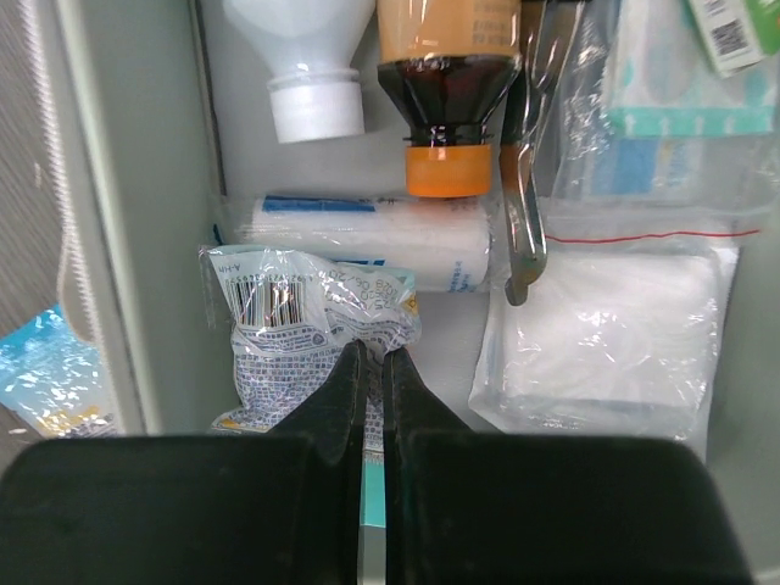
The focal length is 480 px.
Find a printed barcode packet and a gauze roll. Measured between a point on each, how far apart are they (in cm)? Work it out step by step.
Printed barcode packet: pixel (299, 305), depth ≈ 14.2 cm
Gauze roll: pixel (436, 240), depth ≈ 16.2 cm
Difference across the image ≈ 4.8 cm
Depth difference = 16.2 - 14.2 = 2.0 cm
Straight-line distance = √(difference across the image² + depth difference²) = √(4.8² + 2.0²) = 5.2 cm
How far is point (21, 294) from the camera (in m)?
0.21
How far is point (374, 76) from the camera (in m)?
0.17
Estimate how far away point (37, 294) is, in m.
0.21
